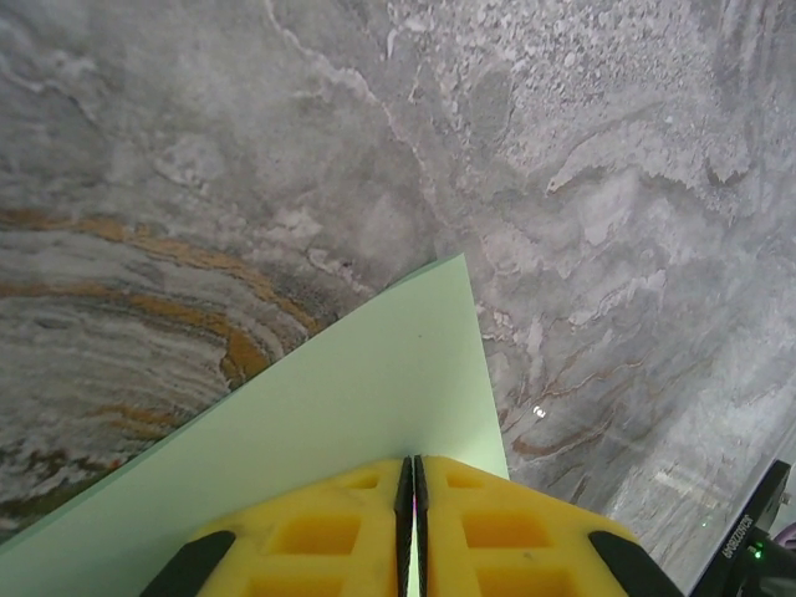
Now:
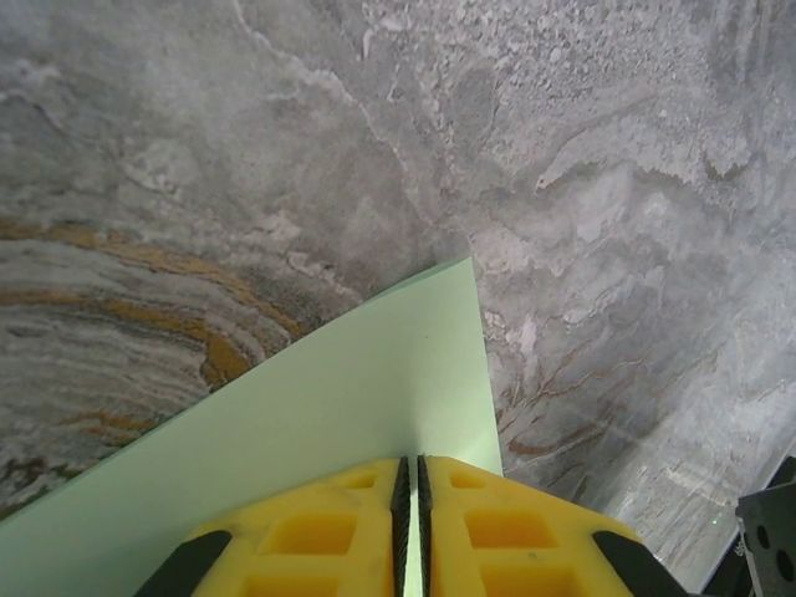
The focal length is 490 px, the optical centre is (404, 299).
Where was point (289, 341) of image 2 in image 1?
[306, 338]
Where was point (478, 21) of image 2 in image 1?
[497, 24]
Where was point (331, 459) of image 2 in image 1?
[343, 456]
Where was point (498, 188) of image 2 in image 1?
[511, 190]
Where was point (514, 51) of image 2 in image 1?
[530, 55]
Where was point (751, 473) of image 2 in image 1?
[741, 476]
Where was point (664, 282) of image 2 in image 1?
[665, 287]
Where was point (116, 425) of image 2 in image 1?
[137, 419]
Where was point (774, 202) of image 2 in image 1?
[771, 209]
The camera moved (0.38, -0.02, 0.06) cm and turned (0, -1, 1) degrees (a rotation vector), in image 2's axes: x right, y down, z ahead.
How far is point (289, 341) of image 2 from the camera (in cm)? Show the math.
Same point in image 1: (306, 338)
Lens distortion: small
With the camera's turn undone = (306, 338) rotated by (0, 1, -1) degrees = (316, 339)
Shift in x = 316 − 289 = 27 px
Pixels from centre = 316 − 404 = -88 px
Depth = (focal length × move right − pixels from centre × move ahead) / shift = (490 × 0.38 − (-88) × 0.06) / 27 = (186.2 − (-5.28)) / 27 = 191.48 / 27 = 7.1 cm
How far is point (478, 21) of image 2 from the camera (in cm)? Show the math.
Same point in image 1: (497, 24)
Lens distortion: small
With the camera's turn undone = (497, 24) rotated by (0, 1, -1) degrees = (501, 21)
Shift in x = 501 − 478 = 23 px
Pixels from centre = 501 − 404 = 97 px
Depth = (focal length × move right − pixels from centre × move ahead) / shift = (490 × 0.38 − 97 × 0.06) / 23 = (186.2 − 5.82) / 23 = 180.38 / 23 = 7.8 cm
